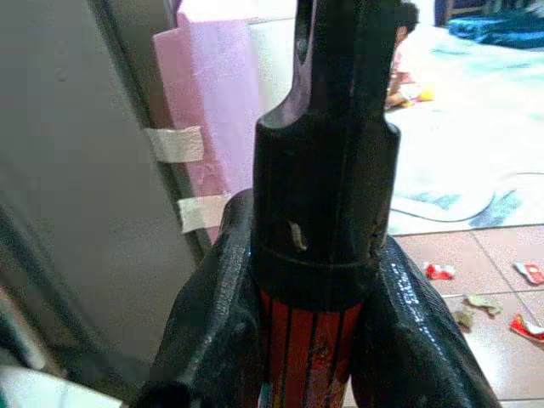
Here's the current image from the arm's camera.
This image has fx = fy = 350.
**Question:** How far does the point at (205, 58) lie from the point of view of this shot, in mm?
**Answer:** ~281 millimeters

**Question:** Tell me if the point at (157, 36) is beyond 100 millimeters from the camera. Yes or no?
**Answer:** yes

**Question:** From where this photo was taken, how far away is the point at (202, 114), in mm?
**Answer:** ~302 millimeters

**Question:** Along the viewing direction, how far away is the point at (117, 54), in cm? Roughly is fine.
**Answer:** ~28 centimeters

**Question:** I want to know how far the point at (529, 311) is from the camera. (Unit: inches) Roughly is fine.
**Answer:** ~39 inches

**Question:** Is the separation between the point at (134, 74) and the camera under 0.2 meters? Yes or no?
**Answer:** no

